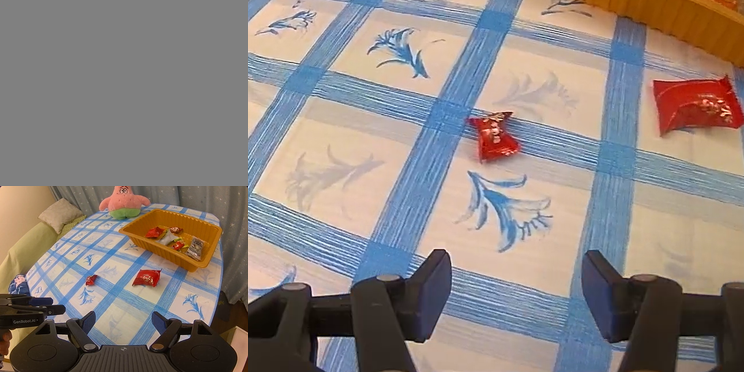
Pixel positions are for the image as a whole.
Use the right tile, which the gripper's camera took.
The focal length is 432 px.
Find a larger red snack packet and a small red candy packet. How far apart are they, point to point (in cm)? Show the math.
Larger red snack packet: at (697, 105), depth ≈ 28.8 cm
Small red candy packet: at (493, 136), depth ≈ 26.7 cm
Gap across the image ≈ 14.6 cm
Depth gap = 28.8 − 26.7 = 2.1 cm
Straight-line distance = √(gap across the image² + depth gap²) = √(14.6² + 2.1²) = 14.8 cm
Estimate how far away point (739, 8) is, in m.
0.39
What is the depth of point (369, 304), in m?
0.09
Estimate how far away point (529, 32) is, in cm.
35.2
